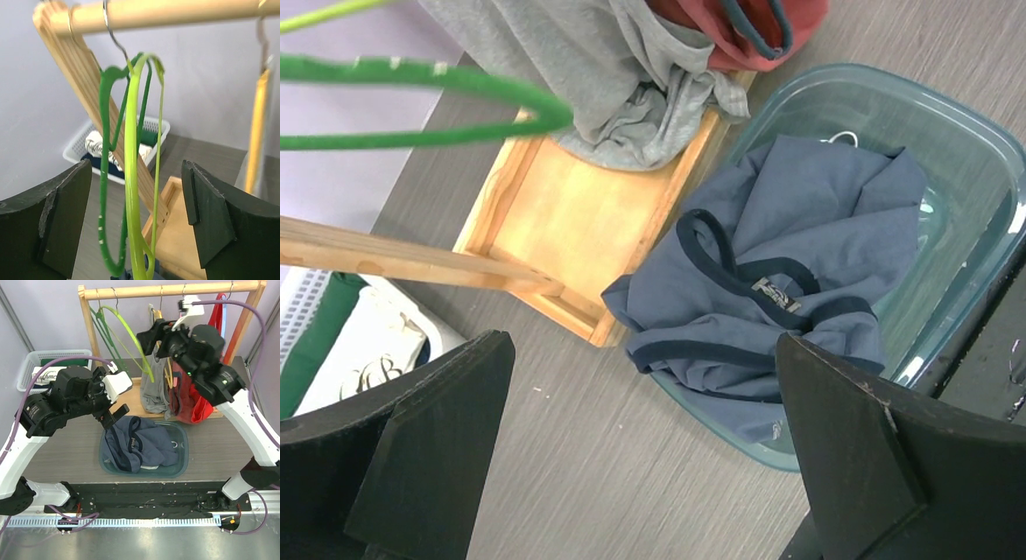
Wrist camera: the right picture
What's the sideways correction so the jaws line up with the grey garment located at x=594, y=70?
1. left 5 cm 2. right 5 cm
1.
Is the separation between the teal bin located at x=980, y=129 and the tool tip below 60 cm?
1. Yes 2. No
1.
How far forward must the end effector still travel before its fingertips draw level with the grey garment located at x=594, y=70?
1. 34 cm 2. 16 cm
1.
